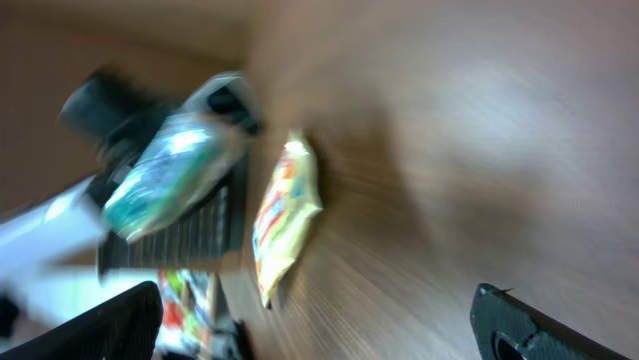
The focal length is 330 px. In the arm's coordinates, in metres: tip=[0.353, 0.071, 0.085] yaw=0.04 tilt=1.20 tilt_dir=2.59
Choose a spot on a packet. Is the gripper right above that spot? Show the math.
Packet: pixel (292, 204)
Spot straight below the gripper: (531, 273)
Error right in the picture ≈ -0.237 m
Error up in the picture ≈ 0.036 m
Picture right, in the arm's axes = (cos(yaw), sin(yaw)) = (cos(0.04), sin(0.04)) = (0.999, 0.040)
Picture up, in the arm's axes = (-sin(yaw), cos(yaw)) = (-0.040, 0.999)
Move = error right × picture right + error up × picture up = -0.237 × (0.999, 0.040) + 0.036 × (-0.040, 0.999) = (-0.238, 0.026) m
Goal = tip + move = (0.353, 0.071) + (-0.238, 0.026) = (0.115, 0.097) m
Distance to move = √((-0.238)² + 0.026²) = 0.239 m
Lined up (within 0.02 m)? 0.239 ≥ 0.02, so no
